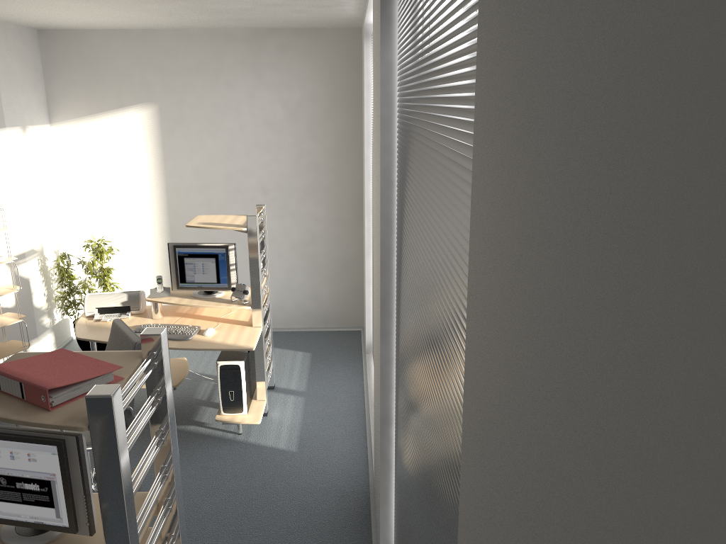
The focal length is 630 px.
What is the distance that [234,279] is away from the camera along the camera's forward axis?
4.78 m

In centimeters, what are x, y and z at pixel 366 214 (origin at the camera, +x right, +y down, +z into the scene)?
(3, -50, 552)

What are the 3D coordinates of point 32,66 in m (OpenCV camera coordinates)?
(-3.00, -1.86, 5.71)

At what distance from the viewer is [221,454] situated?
4312mm

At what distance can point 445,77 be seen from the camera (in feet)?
4.20

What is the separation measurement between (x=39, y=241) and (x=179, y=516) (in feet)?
14.1

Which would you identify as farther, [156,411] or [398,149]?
[398,149]

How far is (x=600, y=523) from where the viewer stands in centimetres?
32

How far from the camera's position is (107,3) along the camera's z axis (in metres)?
4.29

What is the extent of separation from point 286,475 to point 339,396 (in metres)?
1.16

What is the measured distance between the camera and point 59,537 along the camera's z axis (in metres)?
2.17

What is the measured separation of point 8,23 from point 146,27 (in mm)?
1110

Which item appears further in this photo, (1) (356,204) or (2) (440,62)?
(1) (356,204)

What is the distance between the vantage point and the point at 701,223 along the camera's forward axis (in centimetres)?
23

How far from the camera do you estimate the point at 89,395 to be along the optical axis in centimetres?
172

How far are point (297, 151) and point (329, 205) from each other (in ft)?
2.03

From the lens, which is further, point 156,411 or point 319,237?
point 319,237

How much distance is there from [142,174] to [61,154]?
0.79 meters

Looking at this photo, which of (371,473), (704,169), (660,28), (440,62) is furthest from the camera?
(371,473)

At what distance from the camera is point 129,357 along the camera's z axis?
220 cm

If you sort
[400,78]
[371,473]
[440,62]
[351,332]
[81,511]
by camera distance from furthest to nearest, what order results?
[351,332]
[371,473]
[400,78]
[81,511]
[440,62]

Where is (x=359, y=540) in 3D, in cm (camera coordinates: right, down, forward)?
(-2, 148, 346)

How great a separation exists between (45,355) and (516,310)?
6.66 ft
